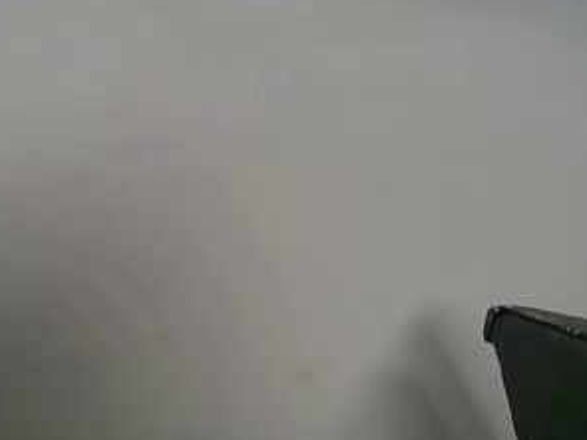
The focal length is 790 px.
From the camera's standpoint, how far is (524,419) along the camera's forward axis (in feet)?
0.32

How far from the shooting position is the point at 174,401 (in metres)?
0.11

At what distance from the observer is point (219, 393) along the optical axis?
0.11m

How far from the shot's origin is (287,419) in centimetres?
11.0

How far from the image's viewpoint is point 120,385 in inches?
4.17

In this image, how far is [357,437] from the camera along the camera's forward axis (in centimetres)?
11.0
